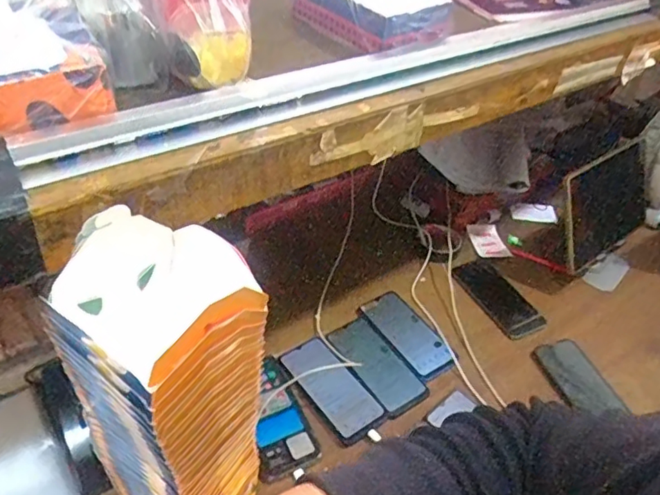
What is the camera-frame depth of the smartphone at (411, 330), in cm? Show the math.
Opposite edges: (376, 297), (442, 370)
True size parallel to the image plane ≈ 14.9 cm
Size in pixels = √((442 − 376)² + (370 − 297)²) = 98 px
Focal length ≈ 550 px
Depth = focal length × true size ÷ size in pixels = 550 × 14.9 ÷ 98 = 83.6 cm
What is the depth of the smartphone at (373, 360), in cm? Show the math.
Opposite edges: (344, 325), (412, 405)
True size parallel to the image plane ≈ 15.2 cm
Size in pixels = √((412 − 344)² + (405 − 325)²) = 105 px
Depth = focal length × true size ÷ size in pixels = 550 × 15.2 ÷ 105 = 79.6 cm
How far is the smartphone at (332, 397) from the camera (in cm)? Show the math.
Opposite edges: (296, 347), (364, 435)
True size parallel to the image plane ≈ 15.4 cm
Size in pixels = √((364 − 296)² + (435 − 347)²) = 111 px
Depth = focal length × true size ÷ size in pixels = 550 × 15.4 ÷ 111 = 76.3 cm
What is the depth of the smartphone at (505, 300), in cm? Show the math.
Opposite edges: (462, 264), (532, 333)
True size parallel to the image plane ≈ 16.2 cm
Size in pixels = √((532 − 462)² + (333 − 264)²) = 98 px
Depth = focal length × true size ÷ size in pixels = 550 × 16.2 ÷ 98 = 90.9 cm
